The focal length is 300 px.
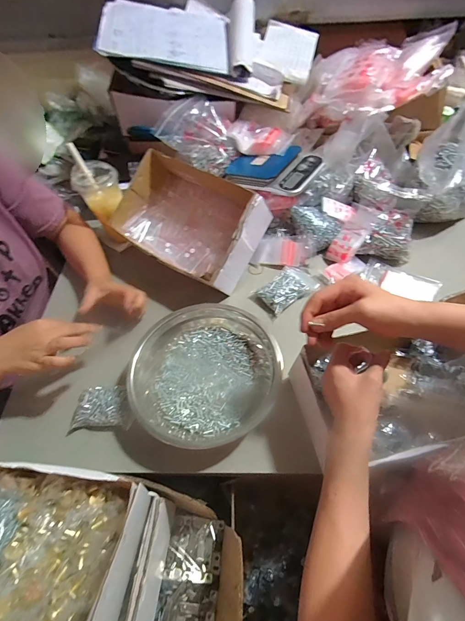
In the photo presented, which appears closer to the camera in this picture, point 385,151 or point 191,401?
point 191,401

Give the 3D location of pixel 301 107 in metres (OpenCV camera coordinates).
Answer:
(0.167, -0.477, 0.755)

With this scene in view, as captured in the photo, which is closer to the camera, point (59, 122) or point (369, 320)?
point (369, 320)

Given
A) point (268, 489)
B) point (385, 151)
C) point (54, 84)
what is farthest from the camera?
point (54, 84)

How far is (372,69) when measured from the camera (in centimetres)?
66.0

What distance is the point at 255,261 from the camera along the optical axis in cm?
70.5

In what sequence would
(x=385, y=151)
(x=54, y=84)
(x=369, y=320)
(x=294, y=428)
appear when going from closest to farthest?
(x=369, y=320), (x=294, y=428), (x=385, y=151), (x=54, y=84)

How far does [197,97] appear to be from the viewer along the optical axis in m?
0.720

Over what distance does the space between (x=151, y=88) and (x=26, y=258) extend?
17.89 inches

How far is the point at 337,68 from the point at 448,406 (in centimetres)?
76.8

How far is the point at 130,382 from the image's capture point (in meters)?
0.485

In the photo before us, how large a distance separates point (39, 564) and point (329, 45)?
1.261 meters

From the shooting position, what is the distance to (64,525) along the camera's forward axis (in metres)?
0.433

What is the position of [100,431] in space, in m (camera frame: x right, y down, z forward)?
(-0.225, 0.211, 0.519)

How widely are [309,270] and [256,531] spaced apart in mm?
594

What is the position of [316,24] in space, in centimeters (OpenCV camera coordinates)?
(21.6, -71.0, 81.1)

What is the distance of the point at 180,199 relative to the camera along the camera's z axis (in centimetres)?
72.8

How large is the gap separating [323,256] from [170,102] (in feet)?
1.601

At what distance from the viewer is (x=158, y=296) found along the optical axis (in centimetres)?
73.6

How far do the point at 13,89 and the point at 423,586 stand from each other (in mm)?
1267

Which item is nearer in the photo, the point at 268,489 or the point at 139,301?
the point at 139,301

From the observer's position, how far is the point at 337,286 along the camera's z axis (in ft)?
1.229

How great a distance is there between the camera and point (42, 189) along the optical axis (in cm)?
67.7
